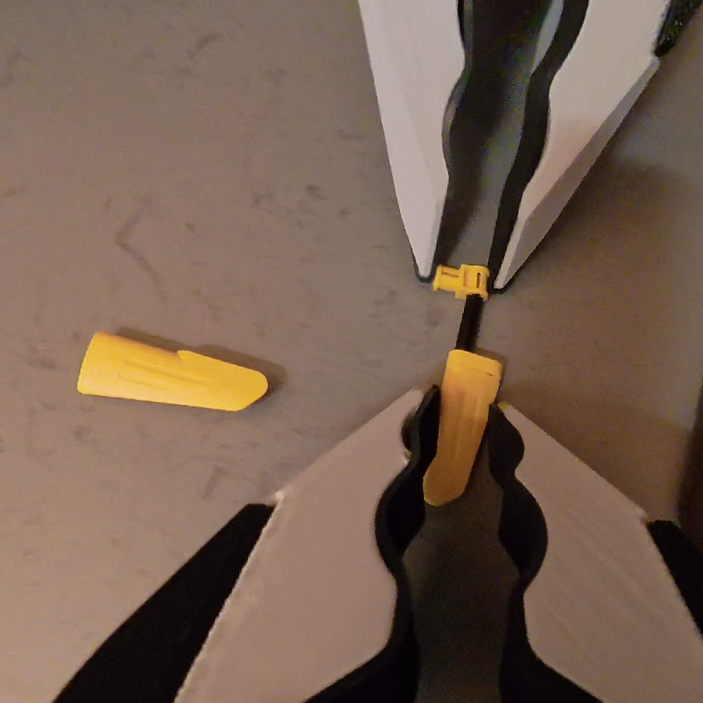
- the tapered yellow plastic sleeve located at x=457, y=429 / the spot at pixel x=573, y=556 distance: 0.07 m
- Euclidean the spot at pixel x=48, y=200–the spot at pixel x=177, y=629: 0.12 m
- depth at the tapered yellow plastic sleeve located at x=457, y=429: 0.14 m
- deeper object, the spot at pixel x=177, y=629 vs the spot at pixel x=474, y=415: the spot at pixel x=474, y=415
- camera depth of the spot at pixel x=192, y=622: 0.08 m
